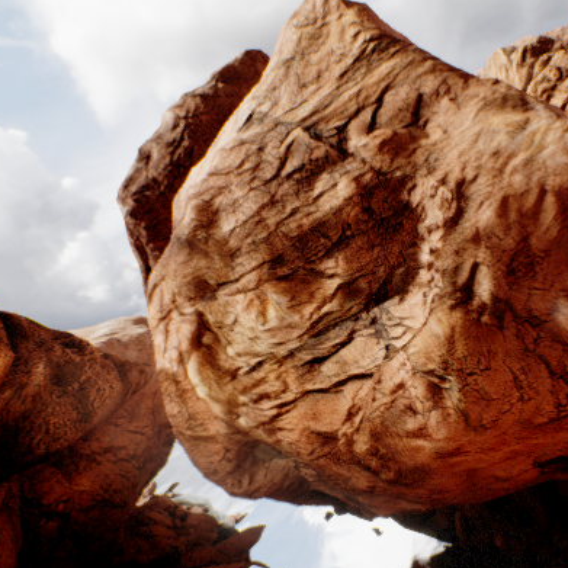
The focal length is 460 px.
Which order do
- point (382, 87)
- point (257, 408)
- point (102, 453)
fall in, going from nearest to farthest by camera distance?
point (257, 408), point (382, 87), point (102, 453)

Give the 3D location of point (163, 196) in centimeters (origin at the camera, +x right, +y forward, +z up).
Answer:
(-1069, 4623, 770)

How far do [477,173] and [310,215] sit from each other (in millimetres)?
7099

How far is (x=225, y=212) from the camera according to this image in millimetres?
23438

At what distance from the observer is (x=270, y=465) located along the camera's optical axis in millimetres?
23648

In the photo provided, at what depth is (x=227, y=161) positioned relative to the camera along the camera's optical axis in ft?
79.6

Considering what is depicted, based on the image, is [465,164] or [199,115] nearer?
[465,164]

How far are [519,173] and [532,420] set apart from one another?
9.32 metres

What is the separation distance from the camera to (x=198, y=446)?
23.5 metres

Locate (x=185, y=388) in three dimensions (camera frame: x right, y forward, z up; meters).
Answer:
(-4.71, 23.18, -5.19)

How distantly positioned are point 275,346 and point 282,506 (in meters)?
37.0

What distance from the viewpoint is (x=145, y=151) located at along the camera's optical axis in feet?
161

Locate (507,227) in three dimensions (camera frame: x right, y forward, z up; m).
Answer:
(8.54, 17.06, 2.16)

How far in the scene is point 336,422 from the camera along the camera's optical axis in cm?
1892

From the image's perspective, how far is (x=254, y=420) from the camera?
69.1ft

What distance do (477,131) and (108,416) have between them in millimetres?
33832

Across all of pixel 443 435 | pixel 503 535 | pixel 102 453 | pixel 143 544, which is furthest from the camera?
pixel 143 544

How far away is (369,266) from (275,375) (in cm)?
634

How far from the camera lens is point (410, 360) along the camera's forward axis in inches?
682

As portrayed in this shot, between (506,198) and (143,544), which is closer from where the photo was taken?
(506,198)

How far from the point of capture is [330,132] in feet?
75.4

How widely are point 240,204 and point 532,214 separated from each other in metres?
12.7

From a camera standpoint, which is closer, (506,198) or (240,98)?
(506,198)
